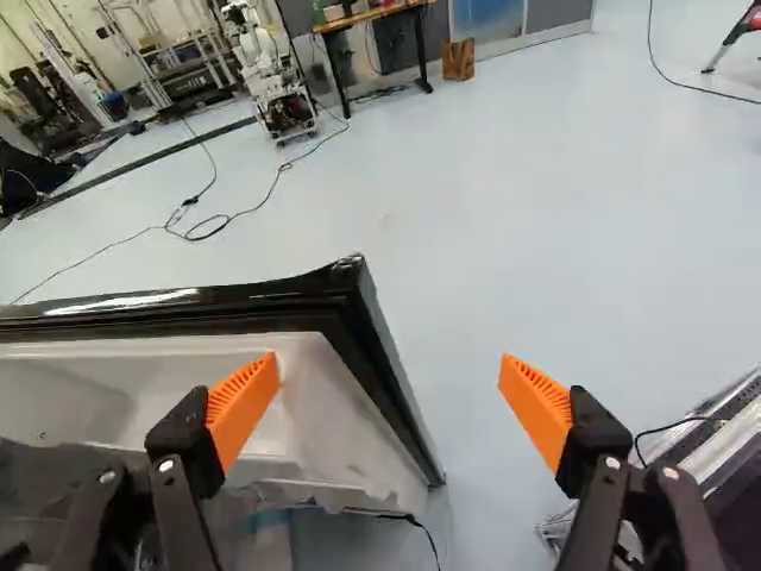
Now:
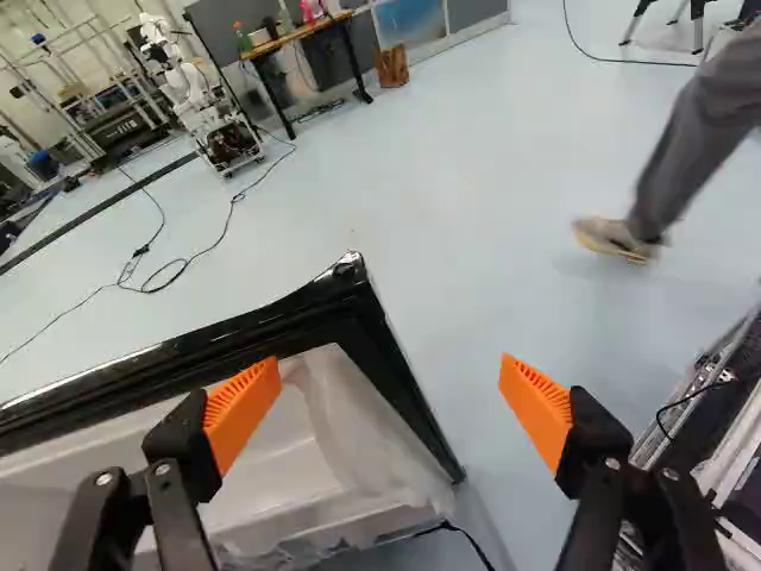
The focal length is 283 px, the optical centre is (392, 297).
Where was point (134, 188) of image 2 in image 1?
[194, 142]
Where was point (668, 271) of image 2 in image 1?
[696, 313]
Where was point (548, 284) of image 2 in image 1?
[568, 302]
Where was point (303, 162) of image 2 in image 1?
[353, 142]
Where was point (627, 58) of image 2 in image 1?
[706, 88]
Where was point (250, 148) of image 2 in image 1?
[305, 120]
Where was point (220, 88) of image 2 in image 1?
[288, 58]
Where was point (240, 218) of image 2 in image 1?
[284, 186]
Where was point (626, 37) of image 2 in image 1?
[709, 65]
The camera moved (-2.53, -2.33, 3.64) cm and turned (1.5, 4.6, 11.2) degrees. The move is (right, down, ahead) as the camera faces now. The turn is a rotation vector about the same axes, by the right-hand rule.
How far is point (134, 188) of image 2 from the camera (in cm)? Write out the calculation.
In image 1: (194, 142)
Lens distortion: small
With the camera's turn undone = (194, 142) rotated by (-1.5, -4.6, -11.2) degrees = (133, 187)
Disparity in x = 133 - 134 = -1 px, too small to triangulate
Depth by eye ≈ 310.4 cm
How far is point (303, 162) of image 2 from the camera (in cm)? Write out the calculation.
In image 1: (353, 142)
Lens distortion: small
With the camera's turn undone = (353, 142) rotated by (-1.5, -4.6, -11.2) degrees = (301, 161)
Disparity in x = 301 - 303 = -2 px, too small to triangulate
Depth by eye ≈ 234.0 cm
